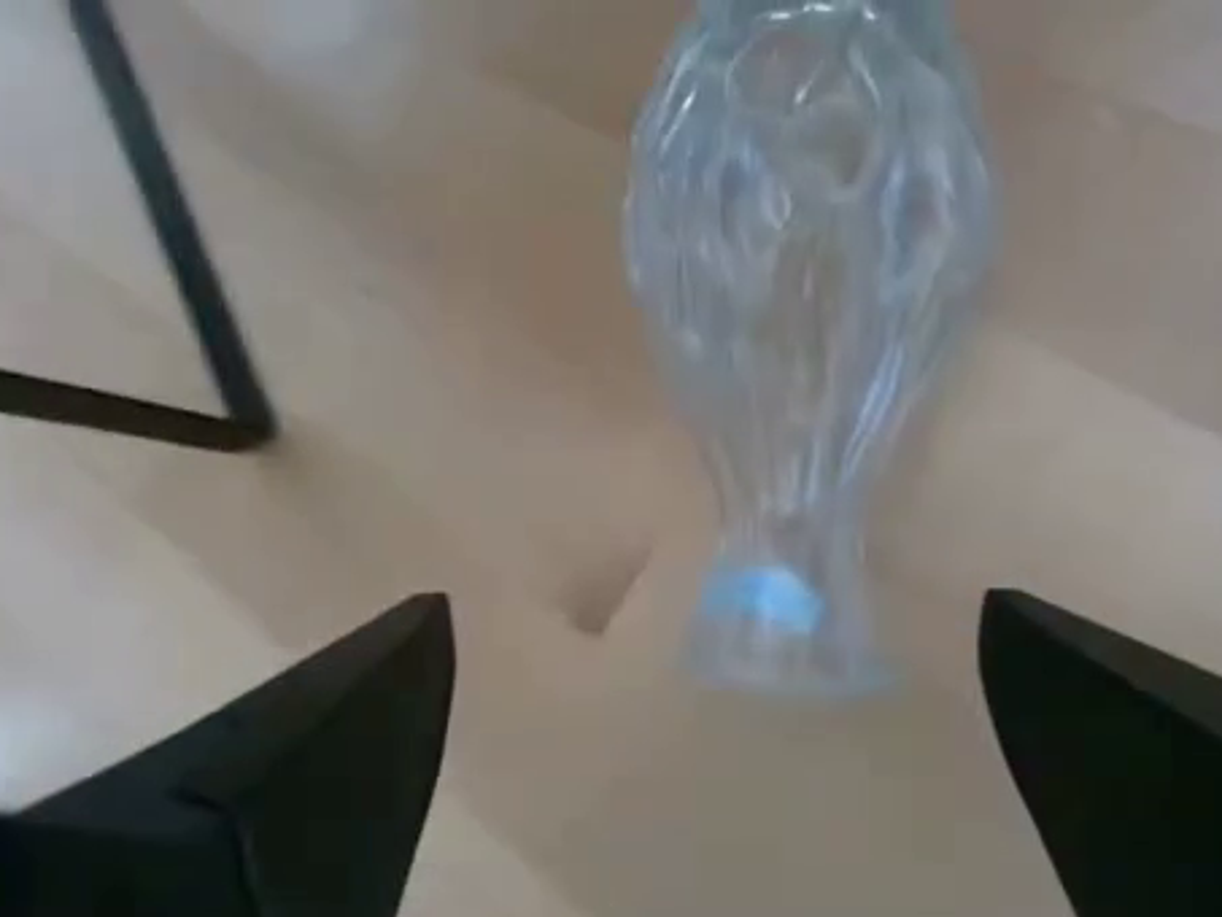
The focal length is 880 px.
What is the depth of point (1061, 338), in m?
0.163
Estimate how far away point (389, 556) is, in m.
0.207
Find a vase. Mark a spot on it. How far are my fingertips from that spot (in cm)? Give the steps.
Where the fingertips would meet: pixel (734, 630), depth ≈ 10.9 cm
Vase: pixel (810, 184), depth ≈ 17.6 cm
Forward = object depth - fingertip depth = 17.6 - 10.9 = 6.7 cm
Right of the fingertips ≈ 2.2 cm
Down from the fingertips ≈ -7.8 cm
Total distance = sqrt(forward^2 + right^2 + down^2) = sqrt(6.7^2 + 2.2^2 + (-7.8)^2) = 10.5 cm
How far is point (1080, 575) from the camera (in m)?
0.158
